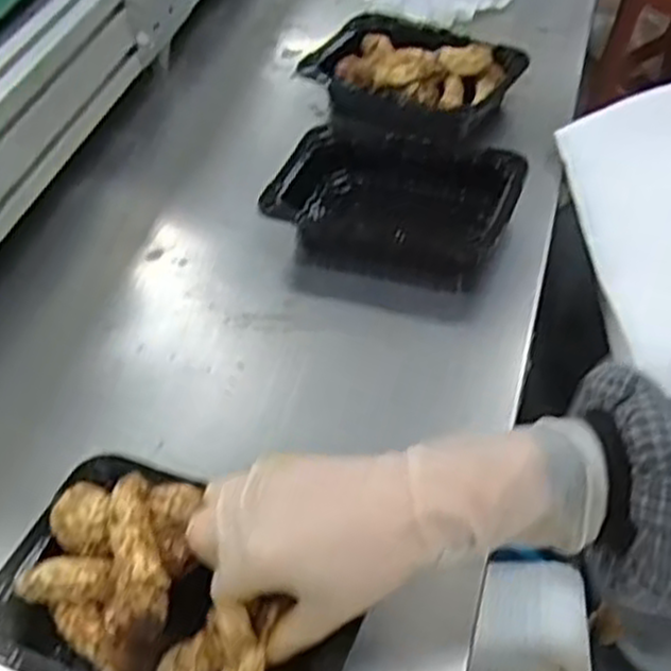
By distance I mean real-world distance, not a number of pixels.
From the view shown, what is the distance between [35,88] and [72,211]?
0.123 metres

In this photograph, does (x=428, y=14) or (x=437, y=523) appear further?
(x=428, y=14)

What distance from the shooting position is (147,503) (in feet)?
1.386

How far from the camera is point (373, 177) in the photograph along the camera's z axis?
71.5 cm

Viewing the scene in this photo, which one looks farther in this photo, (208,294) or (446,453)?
(208,294)

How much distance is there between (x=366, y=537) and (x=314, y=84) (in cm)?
59.8

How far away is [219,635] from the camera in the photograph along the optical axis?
376 mm

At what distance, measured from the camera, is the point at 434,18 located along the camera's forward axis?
37.18 inches

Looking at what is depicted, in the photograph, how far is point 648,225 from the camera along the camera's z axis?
2.125 ft

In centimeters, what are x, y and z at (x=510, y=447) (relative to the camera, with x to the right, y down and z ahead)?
(7.6, 4.8, 35.3)

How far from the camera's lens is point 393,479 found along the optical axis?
35.6 cm

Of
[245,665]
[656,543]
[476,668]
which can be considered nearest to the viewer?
[656,543]

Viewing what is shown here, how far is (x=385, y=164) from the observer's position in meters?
0.717

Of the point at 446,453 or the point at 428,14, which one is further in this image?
the point at 428,14

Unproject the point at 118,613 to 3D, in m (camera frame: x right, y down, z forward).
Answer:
(-0.101, 0.130, 0.388)

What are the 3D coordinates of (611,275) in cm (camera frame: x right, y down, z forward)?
(20.9, -4.5, 62.4)

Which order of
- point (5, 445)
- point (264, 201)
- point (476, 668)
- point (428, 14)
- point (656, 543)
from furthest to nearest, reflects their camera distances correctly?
point (428, 14) → point (5, 445) → point (264, 201) → point (476, 668) → point (656, 543)

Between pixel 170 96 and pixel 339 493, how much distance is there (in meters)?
0.643

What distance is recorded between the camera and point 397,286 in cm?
63.4

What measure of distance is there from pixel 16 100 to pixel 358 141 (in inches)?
10.76

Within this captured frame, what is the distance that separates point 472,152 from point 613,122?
152 millimetres

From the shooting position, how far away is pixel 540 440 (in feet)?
1.181

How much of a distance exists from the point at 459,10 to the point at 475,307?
47.3 centimetres
